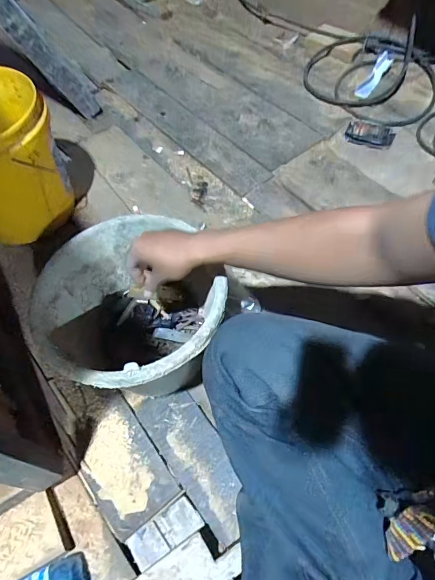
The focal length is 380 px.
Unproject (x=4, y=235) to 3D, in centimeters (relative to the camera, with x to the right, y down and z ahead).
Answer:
(-45.7, -11.7, 81.5)

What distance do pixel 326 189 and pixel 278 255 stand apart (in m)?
0.533

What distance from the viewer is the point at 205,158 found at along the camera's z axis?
3.183 ft

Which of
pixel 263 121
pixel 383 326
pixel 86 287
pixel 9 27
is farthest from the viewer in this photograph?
pixel 263 121

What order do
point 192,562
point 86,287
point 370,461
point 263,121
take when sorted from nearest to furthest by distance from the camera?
point 370,461
point 192,562
point 86,287
point 263,121

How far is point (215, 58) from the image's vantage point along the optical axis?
3.987ft

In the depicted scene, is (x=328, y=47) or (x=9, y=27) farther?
(x=328, y=47)

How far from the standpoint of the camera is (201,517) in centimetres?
56.6

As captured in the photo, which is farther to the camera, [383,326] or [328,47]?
[328,47]

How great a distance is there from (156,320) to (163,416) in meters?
0.164

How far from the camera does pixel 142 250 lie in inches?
20.28

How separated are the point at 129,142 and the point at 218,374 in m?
0.813

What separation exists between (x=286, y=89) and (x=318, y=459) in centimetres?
100.5

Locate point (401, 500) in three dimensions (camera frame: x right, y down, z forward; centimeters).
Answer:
(20.2, 23.1, 41.8)

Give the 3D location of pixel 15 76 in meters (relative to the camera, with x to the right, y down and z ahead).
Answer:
(-0.402, -0.425, 0.756)

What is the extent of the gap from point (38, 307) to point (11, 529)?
308 millimetres

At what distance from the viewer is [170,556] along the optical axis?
49.3 centimetres

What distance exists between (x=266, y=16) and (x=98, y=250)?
1.169 meters

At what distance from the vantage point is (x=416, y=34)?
3.419ft

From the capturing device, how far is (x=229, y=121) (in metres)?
1.038

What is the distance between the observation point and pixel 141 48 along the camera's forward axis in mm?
1268

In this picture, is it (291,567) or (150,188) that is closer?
(291,567)

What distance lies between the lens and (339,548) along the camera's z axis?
0.428 m
